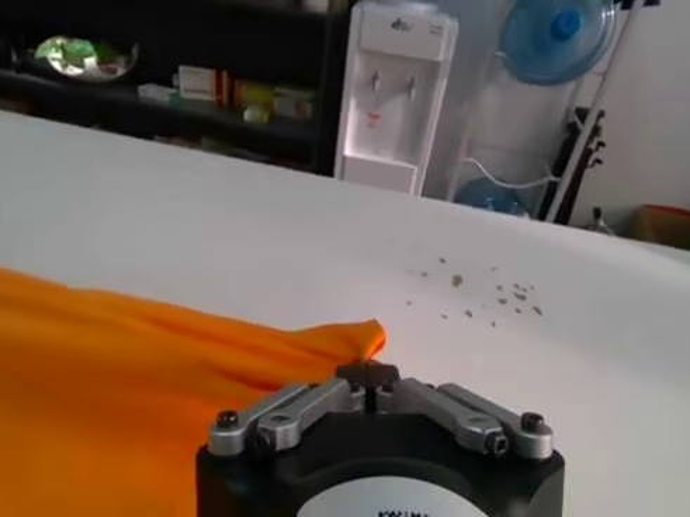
From the lens, the spot at pixel (457, 174) is about 5.6 feet away.
Depth-wise, of the spot at pixel (326, 215) and the spot at pixel (128, 277), the nearer is the spot at pixel (128, 277).
The spot at pixel (315, 61) is at a depth of 5.6 feet.
In this photo, of the spot at pixel (567, 152) and the spot at pixel (387, 66), the more distant one is the spot at pixel (567, 152).
The spot at pixel (595, 337) sits 1.2 feet from the camera.
The actual distance between the spot at pixel (326, 215) and the spot at pixel (457, 174) is close to 4.3 feet.
The 3D distance between the spot at pixel (128, 277) and the spot at pixel (567, 152) comes to 5.2 feet.
